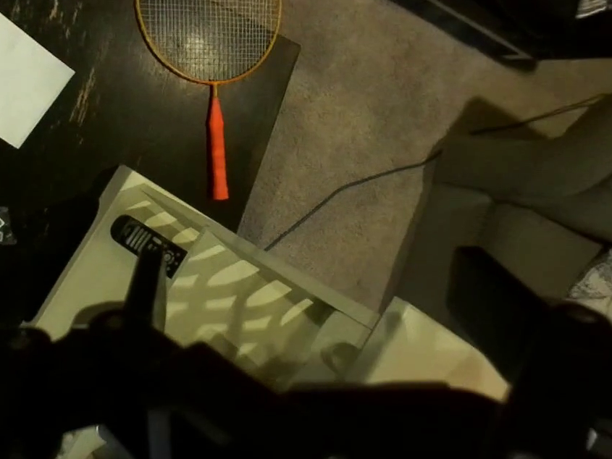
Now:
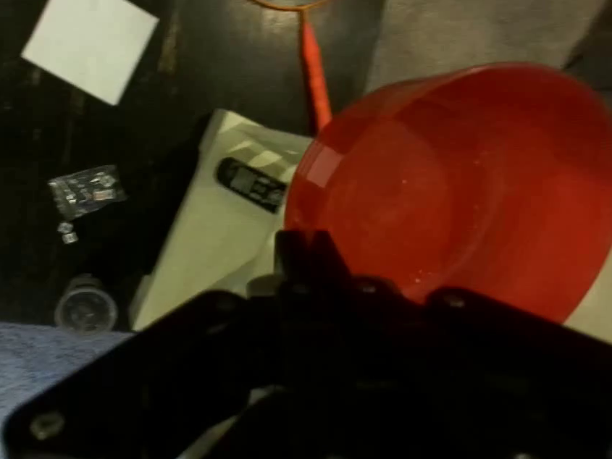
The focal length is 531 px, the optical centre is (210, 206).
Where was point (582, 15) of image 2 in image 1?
[444, 119]
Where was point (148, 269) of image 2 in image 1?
[29, 318]
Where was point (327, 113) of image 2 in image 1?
[223, 181]
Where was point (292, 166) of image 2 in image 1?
[185, 229]
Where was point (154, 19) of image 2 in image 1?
[71, 71]
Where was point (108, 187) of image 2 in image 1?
out of view
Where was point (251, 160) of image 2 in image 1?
[148, 219]
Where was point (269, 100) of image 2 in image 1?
[172, 163]
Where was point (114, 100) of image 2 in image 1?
[17, 143]
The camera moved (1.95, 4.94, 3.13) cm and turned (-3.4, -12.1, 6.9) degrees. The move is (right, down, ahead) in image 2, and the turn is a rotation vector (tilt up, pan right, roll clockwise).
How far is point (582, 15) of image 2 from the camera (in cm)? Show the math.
Same point in image 1: (444, 119)
Lens distortion: small
Corrected for the turn = (444, 119) rotated by (3.4, 12.1, -6.9) degrees = (582, 34)
Disparity in y = 34 - 15 = 19 px
Pixels from centre = 34 - 206 = -172 px
Depth = (focal length · move down - pixels from centre · move ahead) / disparity = (531 · 4.94 - (-172) · 3.13) / 19 = (2623.14 - (-538.36)) / 19 = 3161.5 / 19 = 166.4 cm
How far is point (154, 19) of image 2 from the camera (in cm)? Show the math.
Same point in image 1: (71, 71)
Lens distortion: small
Corrected for the turn = (71, 71) rotated by (3.4, 12.1, -6.9) degrees = (168, 53)
Disparity in y = 53 - 19 = 34 px
Pixels from centre = 53 - 206 = -153 px
Depth = (focal length · move down - pixels from centre · move ahead) / disparity = (531 · 4.94 - (-153) · 3.13) / 34 = (2623.14 - (-478.89)) / 34 = 3102.03 / 34 = 91.2 cm
